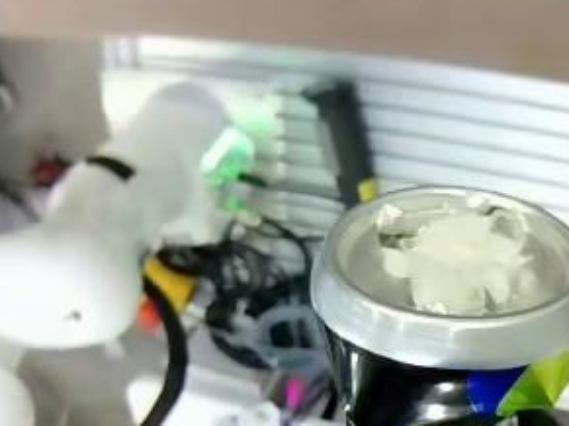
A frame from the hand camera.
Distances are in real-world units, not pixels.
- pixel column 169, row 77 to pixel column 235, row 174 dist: 151 millimeters
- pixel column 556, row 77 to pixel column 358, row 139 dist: 292 millimeters
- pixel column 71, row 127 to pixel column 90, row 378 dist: 1084 millimeters
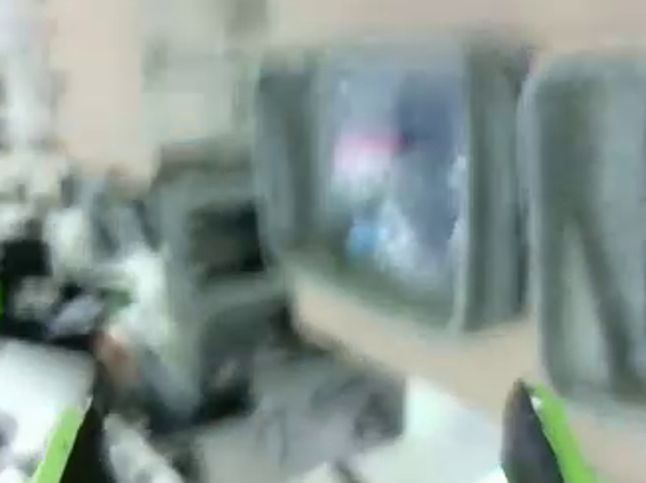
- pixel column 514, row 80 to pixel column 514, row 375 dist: 238 millimeters
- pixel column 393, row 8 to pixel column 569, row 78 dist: 260 millimeters
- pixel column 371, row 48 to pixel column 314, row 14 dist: 198 millimeters
